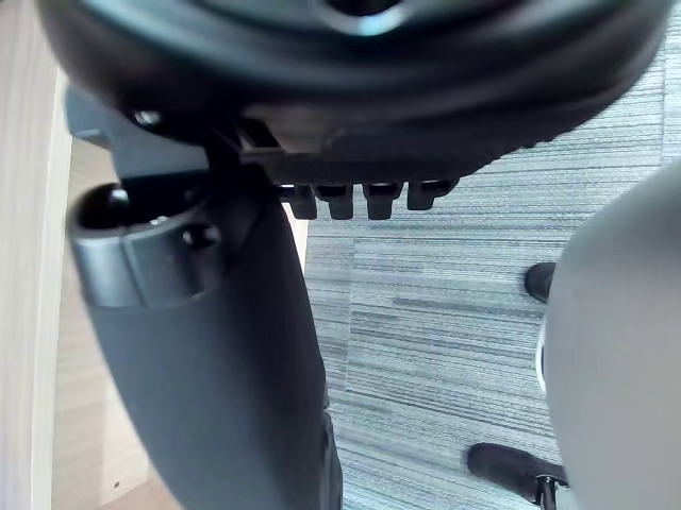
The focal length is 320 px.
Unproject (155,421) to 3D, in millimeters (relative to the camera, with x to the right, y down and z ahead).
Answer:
(-36, 30, 60)

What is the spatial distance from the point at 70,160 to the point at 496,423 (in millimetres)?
685

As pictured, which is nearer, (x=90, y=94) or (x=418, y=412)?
(x=90, y=94)

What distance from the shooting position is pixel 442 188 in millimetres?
96

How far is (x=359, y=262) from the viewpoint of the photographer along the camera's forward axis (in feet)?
2.173

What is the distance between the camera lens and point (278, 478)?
69 millimetres

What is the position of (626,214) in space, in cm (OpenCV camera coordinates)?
(14.9, -2.4, 17.1)

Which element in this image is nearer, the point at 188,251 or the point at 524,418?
the point at 188,251

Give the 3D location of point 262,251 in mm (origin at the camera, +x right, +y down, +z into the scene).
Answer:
(-17, -2, 62)

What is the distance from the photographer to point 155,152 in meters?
0.052

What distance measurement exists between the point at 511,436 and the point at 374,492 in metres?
0.286

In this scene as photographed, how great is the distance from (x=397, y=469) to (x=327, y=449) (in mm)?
633

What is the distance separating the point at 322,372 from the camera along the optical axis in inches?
3.34

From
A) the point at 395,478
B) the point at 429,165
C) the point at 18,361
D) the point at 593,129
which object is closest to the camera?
the point at 429,165

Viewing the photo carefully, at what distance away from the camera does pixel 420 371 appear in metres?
0.602

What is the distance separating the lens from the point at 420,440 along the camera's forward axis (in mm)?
595

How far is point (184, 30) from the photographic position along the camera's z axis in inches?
1.50

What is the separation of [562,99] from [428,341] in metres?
0.590

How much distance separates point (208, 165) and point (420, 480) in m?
0.704

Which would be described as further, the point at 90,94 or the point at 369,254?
the point at 369,254

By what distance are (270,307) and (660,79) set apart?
2.359 feet

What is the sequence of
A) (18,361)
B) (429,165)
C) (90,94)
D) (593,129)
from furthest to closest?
(593,129)
(18,361)
(429,165)
(90,94)

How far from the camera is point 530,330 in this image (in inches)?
21.09
